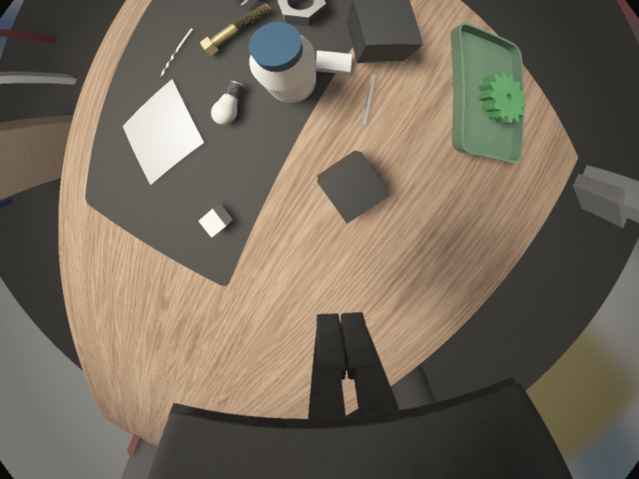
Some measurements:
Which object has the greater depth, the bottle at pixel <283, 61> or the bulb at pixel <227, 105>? bulb
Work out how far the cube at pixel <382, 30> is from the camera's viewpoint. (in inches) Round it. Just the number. 5
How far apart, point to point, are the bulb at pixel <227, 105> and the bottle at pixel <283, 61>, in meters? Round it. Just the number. 0.09
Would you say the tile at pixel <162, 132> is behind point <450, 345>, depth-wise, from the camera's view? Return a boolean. false
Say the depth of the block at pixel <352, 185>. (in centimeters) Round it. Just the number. 18
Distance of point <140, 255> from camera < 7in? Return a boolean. false
